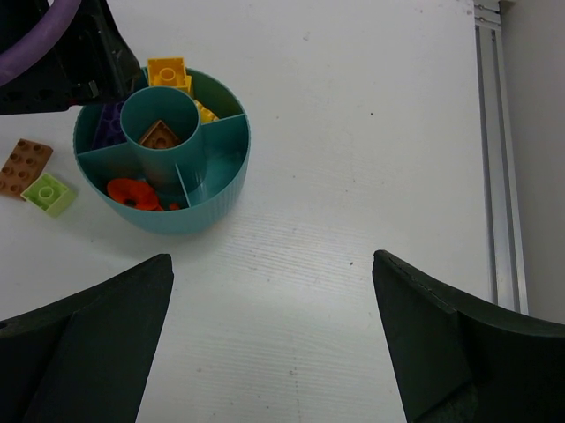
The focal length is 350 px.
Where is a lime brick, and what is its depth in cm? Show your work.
Position in the image: (48, 192)
Edge pixels: (40, 208), (58, 180)
Apparent span = √((58 − 40)² + (208 − 180)²) = 33 px
True span ≈ 3.2 cm
Depth = focal length × true span / apparent span = 350 × 3.2 / 33 = 33.9 cm
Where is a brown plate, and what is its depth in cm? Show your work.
Position in the image: (25, 166)
Edge pixels: (6, 195), (38, 143)
Apparent span = √((38 − 6)² + (195 − 143)²) = 61 px
True span ≈ 6.2 cm
Depth = focal length × true span / apparent span = 350 × 6.2 / 61 = 35.6 cm
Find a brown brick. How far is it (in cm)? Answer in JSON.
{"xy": [161, 134], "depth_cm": 32.4}
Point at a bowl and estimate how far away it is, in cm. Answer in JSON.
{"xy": [207, 204], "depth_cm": 29.9}
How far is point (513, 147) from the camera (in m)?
0.508
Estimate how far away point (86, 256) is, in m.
0.346
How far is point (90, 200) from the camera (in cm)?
36.5
